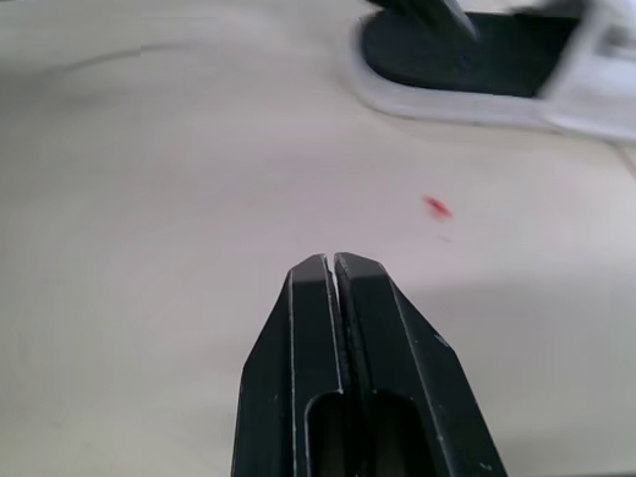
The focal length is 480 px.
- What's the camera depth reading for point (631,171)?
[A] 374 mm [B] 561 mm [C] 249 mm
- C
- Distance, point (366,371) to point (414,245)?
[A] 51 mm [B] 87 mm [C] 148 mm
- C
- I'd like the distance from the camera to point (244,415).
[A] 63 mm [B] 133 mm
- A
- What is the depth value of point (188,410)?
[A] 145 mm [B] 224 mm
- A
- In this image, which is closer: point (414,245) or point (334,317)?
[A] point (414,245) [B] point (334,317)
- B
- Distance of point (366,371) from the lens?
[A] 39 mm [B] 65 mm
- B
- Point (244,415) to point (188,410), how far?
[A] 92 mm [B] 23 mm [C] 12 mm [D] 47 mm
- A
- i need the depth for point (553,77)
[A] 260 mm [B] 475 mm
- A
